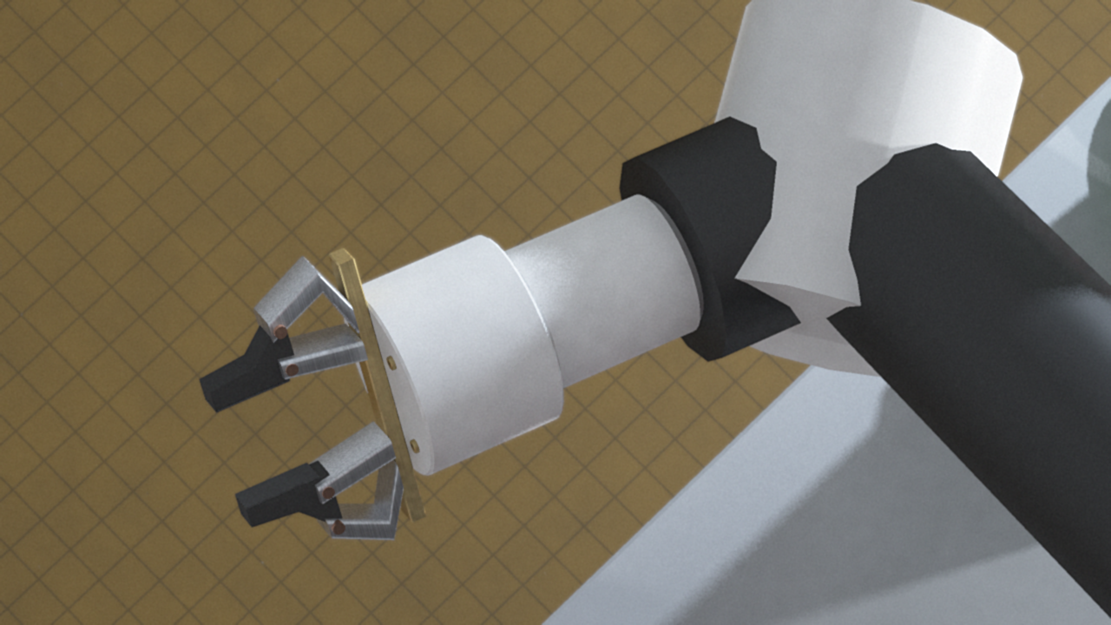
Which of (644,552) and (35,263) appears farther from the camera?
(35,263)

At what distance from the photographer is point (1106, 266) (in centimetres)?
171.1

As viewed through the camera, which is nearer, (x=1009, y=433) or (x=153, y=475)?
(x=1009, y=433)

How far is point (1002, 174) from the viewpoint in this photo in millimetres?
2585

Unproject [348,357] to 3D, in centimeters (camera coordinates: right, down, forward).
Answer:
(-6.9, 1.5, 131.7)

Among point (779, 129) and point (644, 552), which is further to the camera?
point (644, 552)

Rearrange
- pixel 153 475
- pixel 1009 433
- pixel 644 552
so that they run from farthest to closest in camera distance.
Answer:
pixel 153 475 > pixel 644 552 > pixel 1009 433

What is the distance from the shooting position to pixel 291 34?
8.563ft

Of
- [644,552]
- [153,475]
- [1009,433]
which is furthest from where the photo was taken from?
[153,475]

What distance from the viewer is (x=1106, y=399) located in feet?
4.109

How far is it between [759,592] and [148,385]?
945mm

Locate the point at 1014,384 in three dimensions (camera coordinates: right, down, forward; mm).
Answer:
(148, 23, 1271)

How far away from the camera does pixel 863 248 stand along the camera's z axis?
4.345 ft

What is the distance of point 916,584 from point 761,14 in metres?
0.382

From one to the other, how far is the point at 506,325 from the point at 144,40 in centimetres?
133.2

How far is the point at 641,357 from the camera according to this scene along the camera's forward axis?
2555 mm

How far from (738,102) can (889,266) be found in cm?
9.1

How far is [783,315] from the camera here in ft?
4.442

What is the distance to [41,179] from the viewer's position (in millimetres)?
2585

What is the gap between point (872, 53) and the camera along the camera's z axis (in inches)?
52.96

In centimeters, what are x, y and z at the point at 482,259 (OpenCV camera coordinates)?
(-2.5, -1.8, 132.6)

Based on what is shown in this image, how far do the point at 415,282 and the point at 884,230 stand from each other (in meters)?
0.158

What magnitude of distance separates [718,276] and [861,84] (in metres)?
0.082
